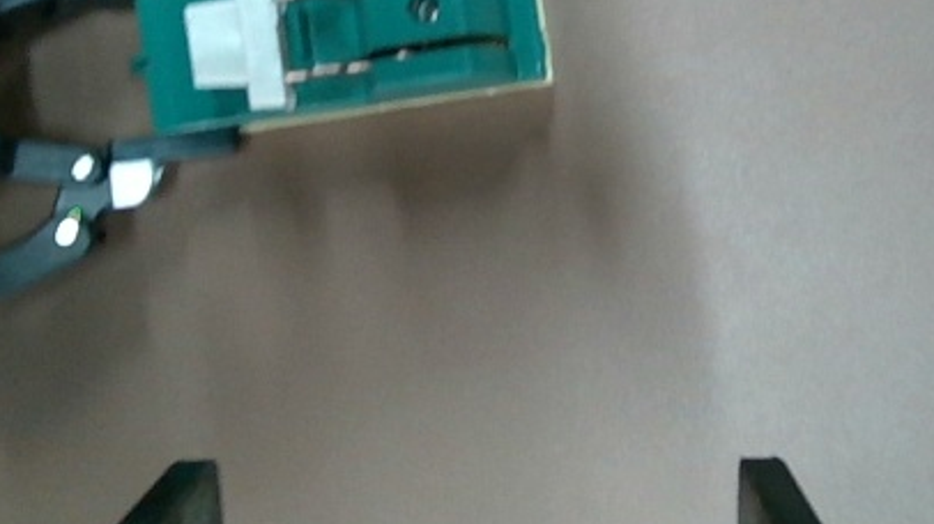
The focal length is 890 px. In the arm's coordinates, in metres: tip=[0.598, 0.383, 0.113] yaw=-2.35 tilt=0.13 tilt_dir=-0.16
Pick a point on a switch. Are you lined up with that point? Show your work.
Switch: at (380, 31)
Where the gripper would land: (528, 348)
Offset right in the picture: about -0.035 m
Offset up in the picture: about 0.096 m
Picture right, in the arm's axes = (cos(yaw), sin(yaw)) = (cos(-2.35), sin(-2.35)) = (-0.703, -0.711)
Picture up, in the arm's axes = (-sin(yaw), cos(yaw)) = (0.711, -0.703)
Move = offset right * picture right + offset up * picture up = -0.035 * (-0.703, -0.711) + 0.096 * (0.711, -0.703) = (0.093, -0.043) m
Goal = tip + move = (0.598, 0.383) + (0.093, -0.043) = (0.691, 0.340) m
Distance to move = sqrt(0.093^2 + (-0.043)^2) = 0.102 m
Lined up (within 0.02 m)? 0.102 >= 0.02, so no
